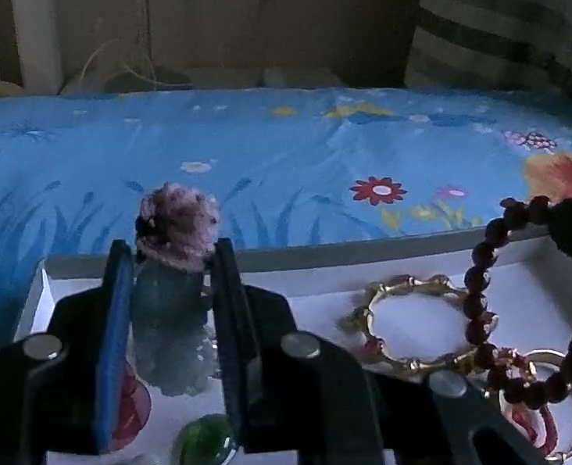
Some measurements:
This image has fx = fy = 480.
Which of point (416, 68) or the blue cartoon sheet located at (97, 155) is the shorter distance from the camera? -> That's the blue cartoon sheet located at (97, 155).
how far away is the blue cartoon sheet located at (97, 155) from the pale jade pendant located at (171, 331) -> Just about 24.9 cm.
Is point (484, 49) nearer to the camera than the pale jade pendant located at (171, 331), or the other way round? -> Pretty sure it's the pale jade pendant located at (171, 331).
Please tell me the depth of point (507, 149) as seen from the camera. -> About 39.7 cm from the camera.
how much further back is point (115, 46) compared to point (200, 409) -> Point (115, 46) is 59.0 cm farther back.
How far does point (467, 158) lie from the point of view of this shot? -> Around 37.9 cm.
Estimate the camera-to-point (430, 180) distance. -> Roughly 34.8 cm.
